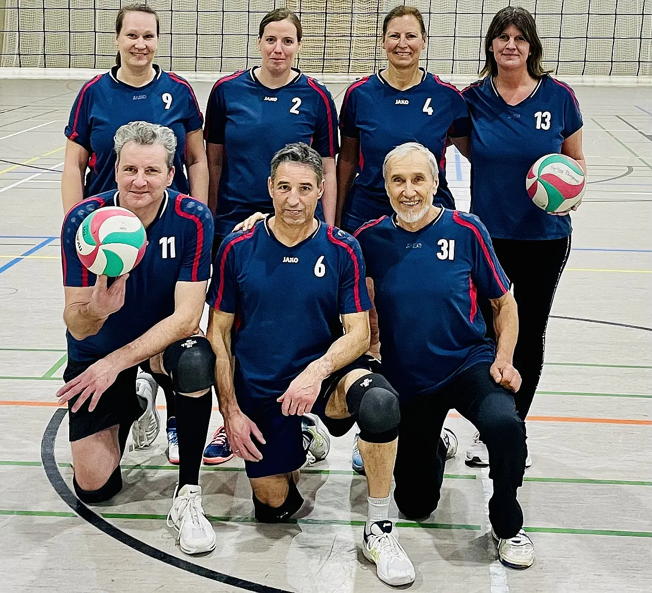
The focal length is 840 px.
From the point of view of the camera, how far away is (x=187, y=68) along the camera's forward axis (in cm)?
1698

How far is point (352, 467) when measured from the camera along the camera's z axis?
320cm

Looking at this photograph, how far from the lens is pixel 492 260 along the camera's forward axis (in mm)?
2756

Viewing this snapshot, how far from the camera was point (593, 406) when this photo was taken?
3.68 meters

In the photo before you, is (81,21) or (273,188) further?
(81,21)

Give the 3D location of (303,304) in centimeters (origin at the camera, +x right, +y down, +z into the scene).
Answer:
(-7, 3, 271)

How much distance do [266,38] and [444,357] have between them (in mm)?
1413

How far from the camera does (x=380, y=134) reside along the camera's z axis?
317 centimetres

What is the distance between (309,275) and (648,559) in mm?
1375

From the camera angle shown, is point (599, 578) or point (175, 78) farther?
point (175, 78)

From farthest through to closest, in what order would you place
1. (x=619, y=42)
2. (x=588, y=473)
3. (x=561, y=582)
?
(x=619, y=42), (x=588, y=473), (x=561, y=582)

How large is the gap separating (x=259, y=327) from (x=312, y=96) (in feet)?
3.43

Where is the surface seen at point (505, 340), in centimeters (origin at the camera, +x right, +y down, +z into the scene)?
(58, 14, 271)

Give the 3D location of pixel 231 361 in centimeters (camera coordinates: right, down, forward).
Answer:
(-31, 22, 277)

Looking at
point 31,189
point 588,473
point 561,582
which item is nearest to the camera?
point 561,582

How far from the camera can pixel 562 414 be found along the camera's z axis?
3.62m

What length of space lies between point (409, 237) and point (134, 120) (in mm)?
1176

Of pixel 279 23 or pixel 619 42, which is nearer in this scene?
pixel 279 23

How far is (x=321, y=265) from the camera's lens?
272 centimetres

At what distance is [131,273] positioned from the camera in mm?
2824

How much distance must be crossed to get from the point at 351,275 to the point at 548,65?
16000 millimetres

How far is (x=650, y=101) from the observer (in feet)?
46.5

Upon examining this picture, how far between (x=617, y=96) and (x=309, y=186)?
13.5 m
